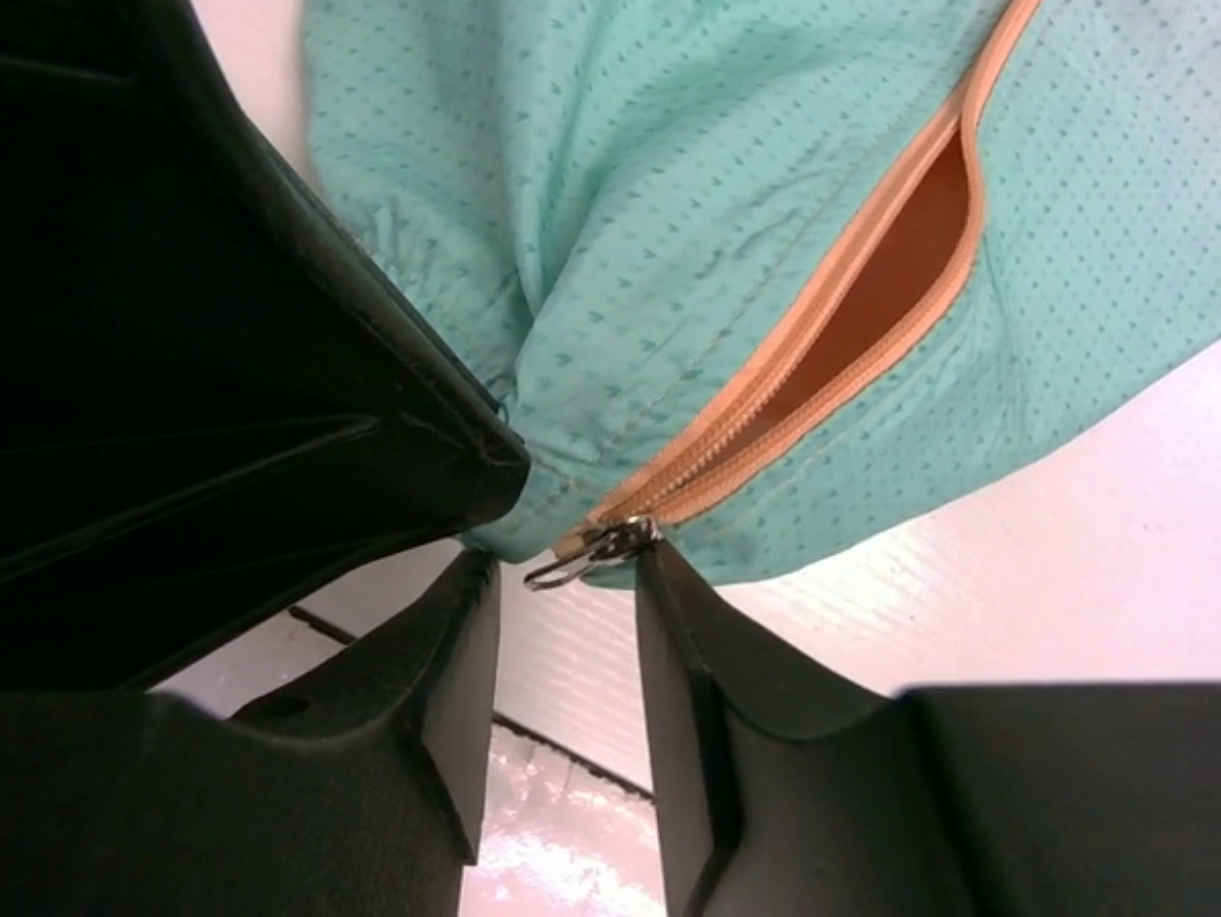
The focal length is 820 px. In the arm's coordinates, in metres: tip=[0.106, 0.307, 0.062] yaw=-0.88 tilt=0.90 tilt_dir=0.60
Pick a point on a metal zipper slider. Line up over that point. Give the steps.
Metal zipper slider: pixel (611, 544)
Where the gripper would land: (554, 551)
Error right in the picture ≈ 0.011 m
Error up in the picture ≈ 0.001 m
Picture right, in the arm's axes = (cos(yaw), sin(yaw)) = (cos(-0.88), sin(-0.88)) = (0.637, -0.771)
Picture up, in the arm's axes = (-sin(yaw), cos(yaw)) = (0.771, 0.637)
Move = error right * picture right + error up * picture up = 0.011 * (0.637, -0.771) + 0.001 * (0.771, 0.637) = (0.008, -0.008) m
Target = tip + move = (0.106, 0.307) + (0.008, -0.008) = (0.114, 0.299) m
Length of the move = sqrt(0.008^2 + (-0.008)^2) = 0.011 m
Lined up before the move (within 0.02 m)? 0.011 < 0.02, so yes
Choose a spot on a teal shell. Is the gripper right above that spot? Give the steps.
Teal shell: pixel (601, 146)
Where the gripper would land: (554, 551)
Error right in the picture ≈ 0.015 m
Error up in the picture ≈ 0.093 m
Picture right, in the arm's axes = (cos(yaw), sin(yaw)) = (cos(-0.88), sin(-0.88)) = (0.637, -0.771)
Picture up, in the arm's axes = (-sin(yaw), cos(yaw)) = (0.771, 0.637)
Move = error right * picture right + error up * picture up = 0.015 * (0.637, -0.771) + 0.093 * (0.771, 0.637) = (0.081, 0.048) m
Target = tip + move = (0.106, 0.307) + (0.081, 0.048) = (0.187, 0.355) m
Length of the move = sqrt(0.081^2 + 0.048^2) = 0.094 m
Lined up (within 0.02 m)? 0.094 >= 0.02, so no
